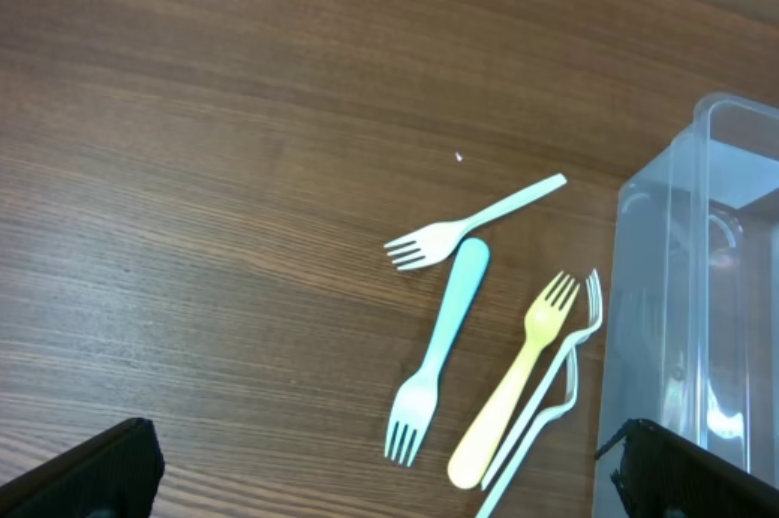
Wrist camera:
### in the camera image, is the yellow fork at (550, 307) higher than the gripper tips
Yep.

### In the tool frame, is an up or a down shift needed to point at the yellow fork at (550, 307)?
It's down.

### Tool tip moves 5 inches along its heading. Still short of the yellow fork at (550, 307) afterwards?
yep

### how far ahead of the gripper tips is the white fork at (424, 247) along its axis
Looks like 9.5 inches.

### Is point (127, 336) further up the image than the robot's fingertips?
Yep.

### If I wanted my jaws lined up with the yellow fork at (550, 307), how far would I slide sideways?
Close to 4.4 inches right.

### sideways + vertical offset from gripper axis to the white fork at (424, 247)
Move the gripper 0.9 inches right and 2.5 inches down.

